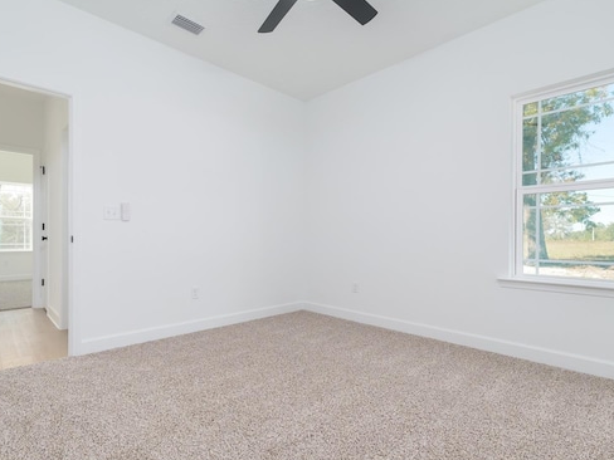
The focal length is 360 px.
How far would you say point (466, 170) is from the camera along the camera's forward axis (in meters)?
3.13

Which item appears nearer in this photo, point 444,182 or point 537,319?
point 537,319

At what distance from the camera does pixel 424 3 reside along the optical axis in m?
2.68

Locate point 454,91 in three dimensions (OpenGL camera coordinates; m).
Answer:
(1.27, 1.20, -3.21)

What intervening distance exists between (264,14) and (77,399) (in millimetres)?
2912

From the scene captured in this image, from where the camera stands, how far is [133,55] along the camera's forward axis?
2954 mm

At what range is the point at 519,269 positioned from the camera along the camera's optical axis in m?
2.92

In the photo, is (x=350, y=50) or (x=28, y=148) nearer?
(x=350, y=50)

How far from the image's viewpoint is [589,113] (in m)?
2.69

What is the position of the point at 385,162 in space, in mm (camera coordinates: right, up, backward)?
(783, 677, -3691)

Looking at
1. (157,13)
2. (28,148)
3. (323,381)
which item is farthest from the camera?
(28,148)

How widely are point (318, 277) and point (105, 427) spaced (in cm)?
293

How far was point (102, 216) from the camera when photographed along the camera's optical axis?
275 cm

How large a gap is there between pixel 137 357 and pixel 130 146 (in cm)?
172

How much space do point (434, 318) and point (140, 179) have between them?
2.88m

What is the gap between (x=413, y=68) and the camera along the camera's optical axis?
3.48 metres

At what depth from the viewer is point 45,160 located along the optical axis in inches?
171

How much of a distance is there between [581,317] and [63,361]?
145 inches

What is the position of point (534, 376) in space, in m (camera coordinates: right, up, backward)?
(1.50, -0.98, -2.45)

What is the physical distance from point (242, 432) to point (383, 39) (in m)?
3.14

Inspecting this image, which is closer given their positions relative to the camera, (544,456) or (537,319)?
(544,456)

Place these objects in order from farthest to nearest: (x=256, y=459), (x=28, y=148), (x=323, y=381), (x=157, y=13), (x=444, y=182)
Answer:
(x=28, y=148) > (x=444, y=182) > (x=157, y=13) > (x=323, y=381) > (x=256, y=459)

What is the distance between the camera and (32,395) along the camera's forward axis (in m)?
1.92
